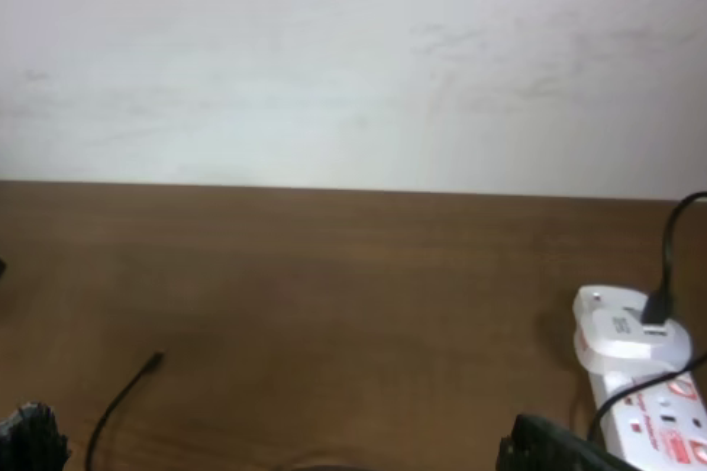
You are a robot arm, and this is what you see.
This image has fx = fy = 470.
the white adapter left-right relation to gripper: right
jaw tips to the white adapter forward along the gripper's pointing direction: 6.9 inches
